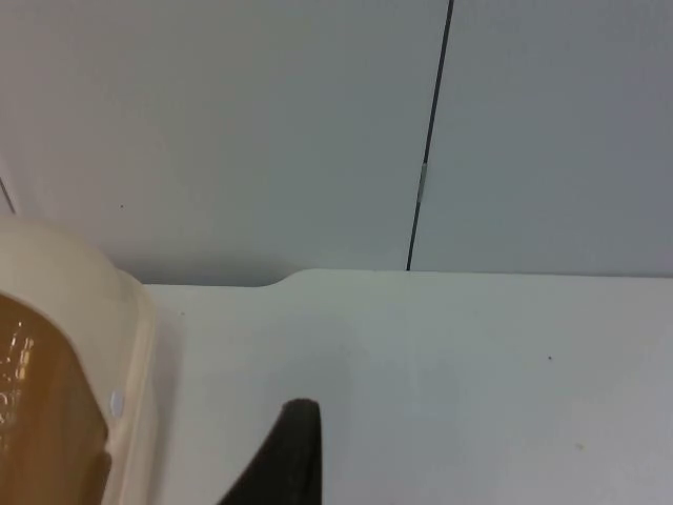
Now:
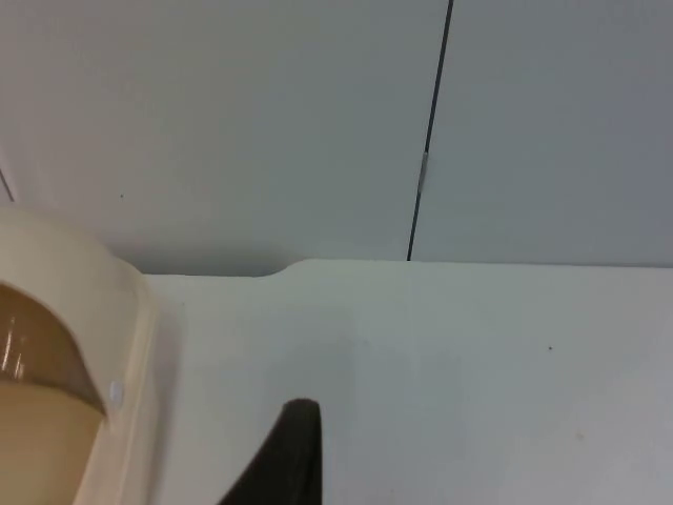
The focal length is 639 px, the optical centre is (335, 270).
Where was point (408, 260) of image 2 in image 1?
[407, 270]
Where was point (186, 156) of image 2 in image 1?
[186, 166]
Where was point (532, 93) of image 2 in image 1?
[530, 102]
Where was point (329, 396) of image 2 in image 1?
[329, 406]
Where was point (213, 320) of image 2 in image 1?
[213, 330]
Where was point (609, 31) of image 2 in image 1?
[606, 41]
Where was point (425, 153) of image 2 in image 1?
[424, 163]
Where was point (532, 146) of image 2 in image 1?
[531, 156]
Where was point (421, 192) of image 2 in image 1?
[420, 201]
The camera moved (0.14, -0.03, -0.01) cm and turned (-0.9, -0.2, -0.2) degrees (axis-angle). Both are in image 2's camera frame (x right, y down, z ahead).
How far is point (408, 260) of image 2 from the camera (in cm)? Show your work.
In image 1: (407, 270)
Lens distortion: small
Corrected for the turn = (407, 270) rotated by (0.9, 0.2, 0.2) degrees = (409, 260)
Shift in x = 409 - 408 = 1 px, too small to triangulate
Estimated depth: about 70.3 cm
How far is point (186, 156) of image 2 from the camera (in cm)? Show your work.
In image 1: (186, 166)
Lens distortion: small
Corrected for the turn = (186, 166) rotated by (0.9, 0.2, 0.2) degrees = (188, 155)
Shift in x = 188 - 186 = 2 px, too small to triangulate
Estimated depth: about 59.6 cm
